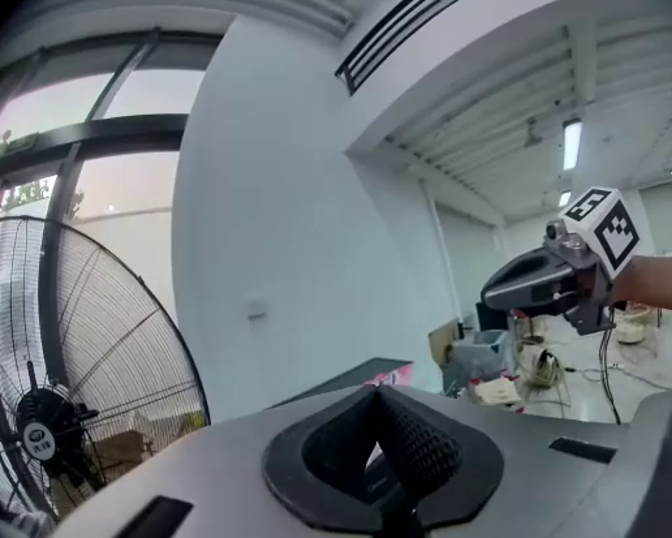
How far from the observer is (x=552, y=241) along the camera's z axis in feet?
0.534

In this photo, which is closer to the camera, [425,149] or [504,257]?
[425,149]

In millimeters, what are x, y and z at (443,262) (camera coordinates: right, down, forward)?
(1226, -95, 2060)

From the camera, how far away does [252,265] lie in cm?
103.7

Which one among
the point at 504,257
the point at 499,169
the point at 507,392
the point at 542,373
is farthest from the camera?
the point at 504,257

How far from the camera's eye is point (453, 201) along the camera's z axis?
2.651 metres

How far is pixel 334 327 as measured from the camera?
1.177 meters

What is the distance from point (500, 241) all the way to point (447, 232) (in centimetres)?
298.8

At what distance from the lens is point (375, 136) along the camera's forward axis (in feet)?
4.812

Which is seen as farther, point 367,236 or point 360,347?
point 367,236

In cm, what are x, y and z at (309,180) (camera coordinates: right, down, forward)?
(-19.7, -62.0, 135.7)

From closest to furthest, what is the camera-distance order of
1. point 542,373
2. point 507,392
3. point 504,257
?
point 507,392 < point 542,373 < point 504,257

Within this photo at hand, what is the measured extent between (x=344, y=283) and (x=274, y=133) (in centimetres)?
118.6

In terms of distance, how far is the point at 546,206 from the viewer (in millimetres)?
3202

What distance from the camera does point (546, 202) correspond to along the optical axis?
120.93 inches

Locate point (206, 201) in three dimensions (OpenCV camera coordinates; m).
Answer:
(-0.699, -0.368, 0.985)

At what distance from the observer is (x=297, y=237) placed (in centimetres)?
121.3

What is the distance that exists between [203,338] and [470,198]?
13.492ft

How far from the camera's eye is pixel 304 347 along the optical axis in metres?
1.055

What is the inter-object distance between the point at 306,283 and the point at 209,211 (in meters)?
0.662

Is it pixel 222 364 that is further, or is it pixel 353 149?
pixel 353 149

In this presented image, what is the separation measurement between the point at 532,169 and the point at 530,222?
239.0cm

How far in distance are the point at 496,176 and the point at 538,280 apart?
3.626 m
